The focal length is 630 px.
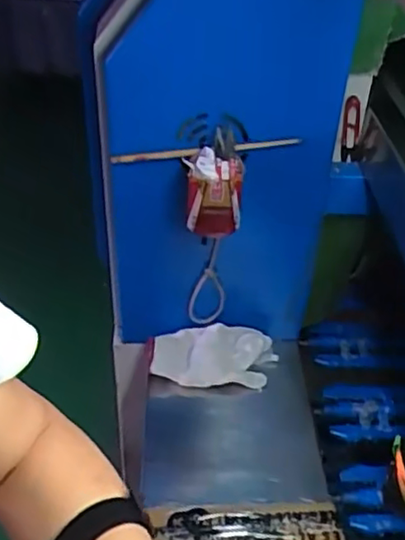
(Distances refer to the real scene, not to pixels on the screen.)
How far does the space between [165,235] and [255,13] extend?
1.245 feet

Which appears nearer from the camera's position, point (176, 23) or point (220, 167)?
point (220, 167)

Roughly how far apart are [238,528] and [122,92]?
116.4 cm

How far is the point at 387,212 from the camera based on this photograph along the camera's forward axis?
0.803 metres

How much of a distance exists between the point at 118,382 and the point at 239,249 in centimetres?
32.0

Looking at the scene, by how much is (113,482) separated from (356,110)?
0.560 meters

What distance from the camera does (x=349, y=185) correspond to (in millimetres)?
816

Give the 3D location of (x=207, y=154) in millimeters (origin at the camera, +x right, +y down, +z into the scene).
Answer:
(6, -136, 743)

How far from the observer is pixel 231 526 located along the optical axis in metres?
0.748

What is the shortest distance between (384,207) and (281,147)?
0.161 meters

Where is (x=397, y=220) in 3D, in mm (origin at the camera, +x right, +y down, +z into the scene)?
(247, -63, 792)

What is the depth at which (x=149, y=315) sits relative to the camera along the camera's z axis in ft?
3.173

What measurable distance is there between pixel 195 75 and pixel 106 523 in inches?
42.73

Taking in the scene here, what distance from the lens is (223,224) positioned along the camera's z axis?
2.518 feet

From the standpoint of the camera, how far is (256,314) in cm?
96.6

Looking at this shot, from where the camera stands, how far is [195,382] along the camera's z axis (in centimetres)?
91.3

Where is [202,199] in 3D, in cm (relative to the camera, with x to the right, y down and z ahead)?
(0.0, -8.4, 74.3)

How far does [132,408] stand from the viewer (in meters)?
1.052

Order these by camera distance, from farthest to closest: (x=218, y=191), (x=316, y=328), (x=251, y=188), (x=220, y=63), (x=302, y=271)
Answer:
1. (x=220, y=63)
2. (x=316, y=328)
3. (x=302, y=271)
4. (x=251, y=188)
5. (x=218, y=191)

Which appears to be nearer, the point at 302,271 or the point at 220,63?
the point at 302,271

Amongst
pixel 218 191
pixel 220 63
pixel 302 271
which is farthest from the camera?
pixel 220 63

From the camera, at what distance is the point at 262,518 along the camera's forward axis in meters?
0.754

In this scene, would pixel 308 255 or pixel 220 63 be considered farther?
pixel 220 63
